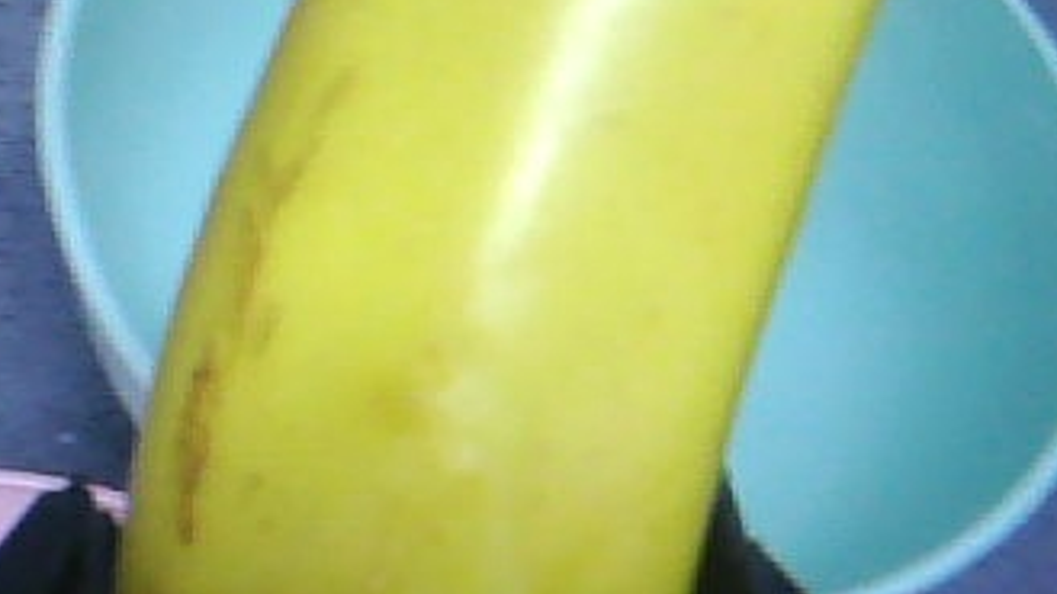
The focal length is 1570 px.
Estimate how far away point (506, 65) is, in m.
0.098
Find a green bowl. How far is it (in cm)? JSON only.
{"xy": [930, 386], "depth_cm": 30.6}
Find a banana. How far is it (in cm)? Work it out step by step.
Location: (509, 203)
Endpoints: (201, 246), (738, 390)
Span in pixels = √((738 - 201)² + (390 - 246)²) = 556 px
Physical span ≈ 3.7 cm
Depth = focal length · physical span / span in pixels = 1570 · 3.7 / 556 = 10.4 cm
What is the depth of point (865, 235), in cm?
33.9
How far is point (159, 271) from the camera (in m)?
0.309
